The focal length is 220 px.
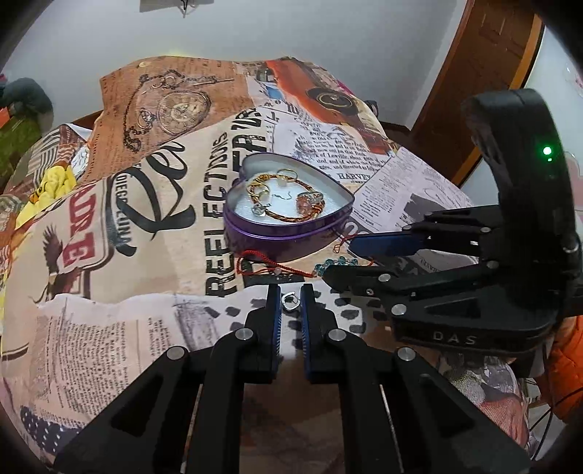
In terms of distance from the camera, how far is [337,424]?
8.4 cm

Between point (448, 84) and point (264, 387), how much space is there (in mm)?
2279

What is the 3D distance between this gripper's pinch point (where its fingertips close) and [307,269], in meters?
0.030

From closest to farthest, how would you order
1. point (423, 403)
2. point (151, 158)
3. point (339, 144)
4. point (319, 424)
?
1. point (423, 403)
2. point (319, 424)
3. point (151, 158)
4. point (339, 144)

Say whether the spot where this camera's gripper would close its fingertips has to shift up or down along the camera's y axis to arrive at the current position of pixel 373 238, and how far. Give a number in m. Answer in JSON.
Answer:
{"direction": "up", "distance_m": 0.032}

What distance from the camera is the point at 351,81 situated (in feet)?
4.484

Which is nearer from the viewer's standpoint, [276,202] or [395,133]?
[276,202]

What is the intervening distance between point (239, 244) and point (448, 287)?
0.422 ft

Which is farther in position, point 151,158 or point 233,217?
point 151,158

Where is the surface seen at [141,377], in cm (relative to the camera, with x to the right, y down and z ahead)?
(-4.9, 4.7, 5.0)

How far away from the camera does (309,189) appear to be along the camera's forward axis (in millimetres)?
190

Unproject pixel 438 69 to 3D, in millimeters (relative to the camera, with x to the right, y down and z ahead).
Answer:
(1321, -1497, 1268)

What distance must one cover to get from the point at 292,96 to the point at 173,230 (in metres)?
0.537

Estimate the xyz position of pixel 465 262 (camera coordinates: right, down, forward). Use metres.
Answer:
(0.169, 0.027, 0.170)

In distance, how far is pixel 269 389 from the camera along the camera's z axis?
0.094 meters

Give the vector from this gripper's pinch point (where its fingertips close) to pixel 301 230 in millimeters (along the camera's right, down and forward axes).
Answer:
(6, -37, 16)

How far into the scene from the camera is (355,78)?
4.428ft

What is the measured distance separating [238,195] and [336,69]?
1621mm

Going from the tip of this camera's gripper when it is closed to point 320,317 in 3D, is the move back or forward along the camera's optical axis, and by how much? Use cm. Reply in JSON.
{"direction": "back", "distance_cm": 3.9}

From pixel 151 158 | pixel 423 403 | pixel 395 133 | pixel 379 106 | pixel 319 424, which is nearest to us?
pixel 423 403

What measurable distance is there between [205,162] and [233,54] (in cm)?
125.7

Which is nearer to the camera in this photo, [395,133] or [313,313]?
[313,313]

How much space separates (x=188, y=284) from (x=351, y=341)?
114 millimetres

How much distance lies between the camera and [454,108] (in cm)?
131.0

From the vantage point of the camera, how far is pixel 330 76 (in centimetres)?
63.1

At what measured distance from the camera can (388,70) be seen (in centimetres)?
132.0

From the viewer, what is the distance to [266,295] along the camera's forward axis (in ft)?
0.439
